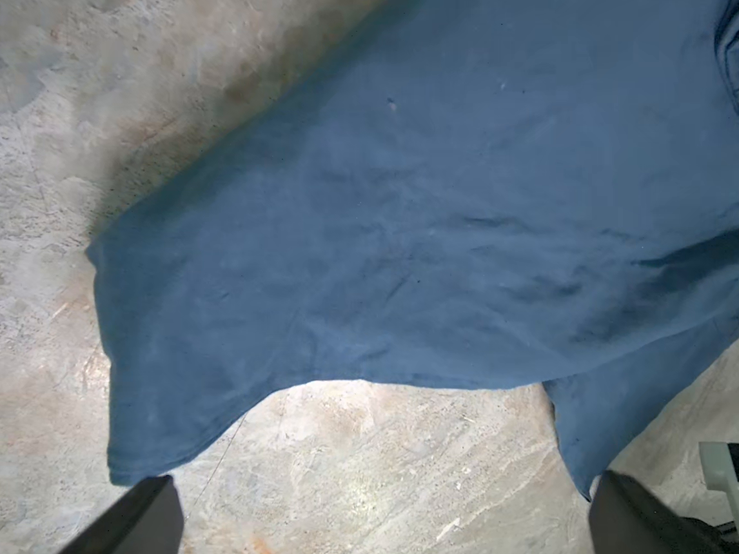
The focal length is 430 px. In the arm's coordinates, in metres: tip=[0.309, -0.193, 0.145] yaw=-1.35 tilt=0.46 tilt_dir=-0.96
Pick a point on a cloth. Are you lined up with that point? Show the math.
Cloth: at (539, 189)
Going straight down, the gripper lands at: (275, 289)
Error right in the picture ≈ 0.153 m
Error up in the picture ≈ 0.032 m
Picture right, in the arm's axes = (cos(yaw), sin(yaw)) = (cos(-1.35), sin(-1.35)) = (0.219, -0.976)
Picture up, in the arm's axes = (-sin(yaw), cos(yaw)) = (0.976, 0.219)
Move = error right × picture right + error up × picture up = 0.153 × (0.219, -0.976) + 0.032 × (0.976, 0.219) = (0.065, -0.142) m
Target = tip + move = (0.309, -0.193) + (0.065, -0.142) = (0.374, -0.335) m
Distance to move = √(0.065² + (-0.142)²) = 0.156 m
Lined up (within 0.02 m)? 0.156 ≥ 0.02, so no
